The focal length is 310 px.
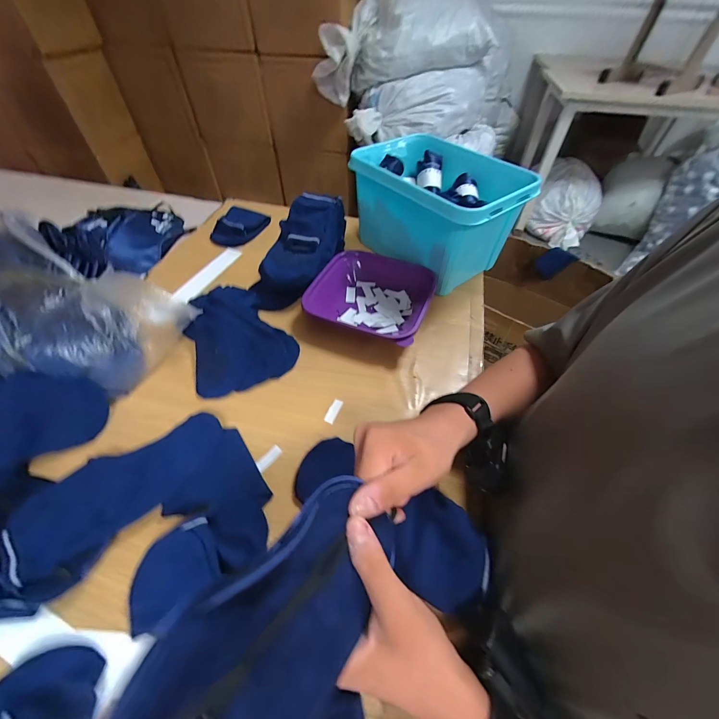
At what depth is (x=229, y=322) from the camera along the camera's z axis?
1.409 feet

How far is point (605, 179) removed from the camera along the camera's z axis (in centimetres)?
203.9

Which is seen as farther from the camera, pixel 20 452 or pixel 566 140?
pixel 566 140

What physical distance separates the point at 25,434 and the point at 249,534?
268mm

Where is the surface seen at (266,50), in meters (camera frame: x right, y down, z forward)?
(-0.417, -1.391, 1.403)

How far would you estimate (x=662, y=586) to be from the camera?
0.152 meters

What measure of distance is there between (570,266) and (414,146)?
811mm

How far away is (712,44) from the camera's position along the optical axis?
4.762ft

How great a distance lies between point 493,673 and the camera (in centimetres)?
22.2

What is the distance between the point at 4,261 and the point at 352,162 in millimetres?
524

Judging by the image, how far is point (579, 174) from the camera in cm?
194.8

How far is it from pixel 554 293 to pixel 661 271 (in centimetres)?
115.7

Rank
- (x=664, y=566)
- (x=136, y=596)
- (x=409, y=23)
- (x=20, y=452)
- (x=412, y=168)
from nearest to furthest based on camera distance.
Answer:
(x=664, y=566) → (x=136, y=596) → (x=20, y=452) → (x=412, y=168) → (x=409, y=23)

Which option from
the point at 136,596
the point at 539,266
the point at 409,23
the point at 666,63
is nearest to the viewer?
the point at 136,596

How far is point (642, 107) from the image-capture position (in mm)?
1471

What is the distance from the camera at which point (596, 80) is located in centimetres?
162.2

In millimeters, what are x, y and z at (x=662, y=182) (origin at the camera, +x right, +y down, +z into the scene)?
(1709, -998, 1761)

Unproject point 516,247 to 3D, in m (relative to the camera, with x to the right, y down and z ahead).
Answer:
(0.571, -0.408, 1.134)

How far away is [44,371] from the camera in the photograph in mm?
354

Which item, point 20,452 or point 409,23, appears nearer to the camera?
point 20,452

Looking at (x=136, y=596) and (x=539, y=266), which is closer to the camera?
(x=136, y=596)

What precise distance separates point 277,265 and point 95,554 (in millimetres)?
417

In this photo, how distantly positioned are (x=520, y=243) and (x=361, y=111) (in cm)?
96.1
